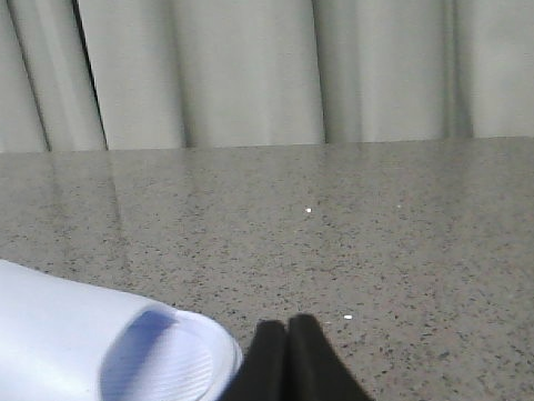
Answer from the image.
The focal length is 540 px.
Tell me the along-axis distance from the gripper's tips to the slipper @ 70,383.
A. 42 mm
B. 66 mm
B.
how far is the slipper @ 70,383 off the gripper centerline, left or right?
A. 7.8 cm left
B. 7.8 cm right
A.
